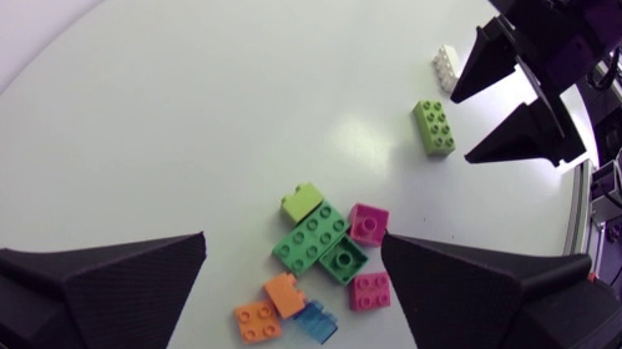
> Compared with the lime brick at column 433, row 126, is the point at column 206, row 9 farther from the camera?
Yes.
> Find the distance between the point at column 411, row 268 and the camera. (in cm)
9.3 centimetres.
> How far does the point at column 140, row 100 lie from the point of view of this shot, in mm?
279 millimetres.
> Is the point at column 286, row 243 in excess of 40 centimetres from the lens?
No.
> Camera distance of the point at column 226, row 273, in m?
0.228 metres.
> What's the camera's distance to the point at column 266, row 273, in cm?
23.3 centimetres.
